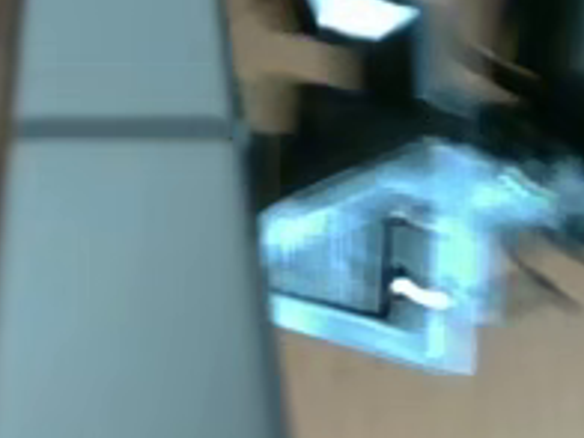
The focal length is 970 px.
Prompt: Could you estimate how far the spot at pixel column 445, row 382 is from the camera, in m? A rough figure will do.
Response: 1.04 metres

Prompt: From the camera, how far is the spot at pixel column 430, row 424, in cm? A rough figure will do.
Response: 104 centimetres

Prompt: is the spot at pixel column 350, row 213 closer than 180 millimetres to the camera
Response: No

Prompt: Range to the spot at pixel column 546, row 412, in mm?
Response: 1034 millimetres

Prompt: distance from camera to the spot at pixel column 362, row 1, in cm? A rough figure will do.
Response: 31 centimetres

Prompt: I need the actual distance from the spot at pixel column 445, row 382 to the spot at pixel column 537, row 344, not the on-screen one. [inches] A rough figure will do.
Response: 4 inches

